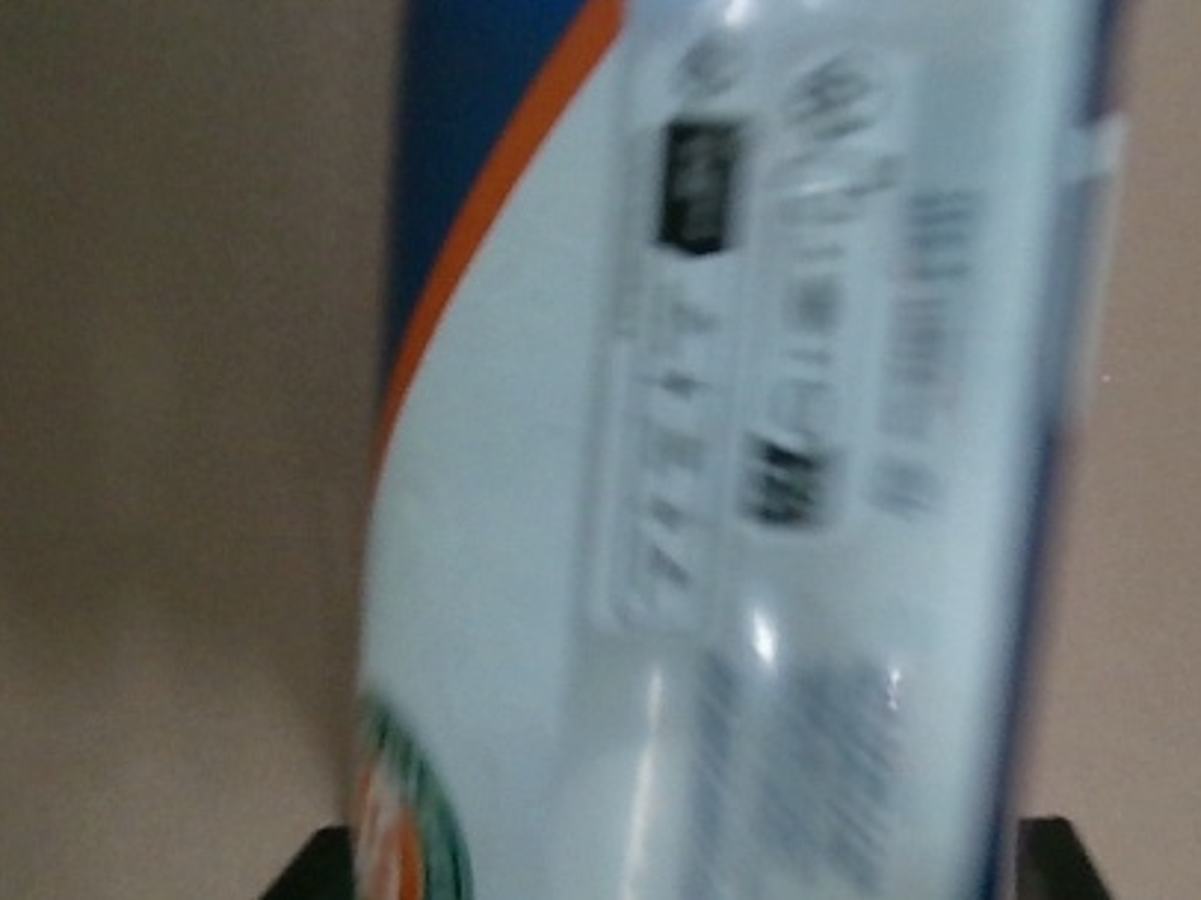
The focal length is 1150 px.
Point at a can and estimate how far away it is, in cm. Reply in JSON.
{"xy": [761, 134], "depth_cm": 10.7}
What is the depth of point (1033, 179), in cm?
11.8
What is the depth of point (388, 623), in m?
0.116
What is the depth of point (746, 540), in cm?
11.2
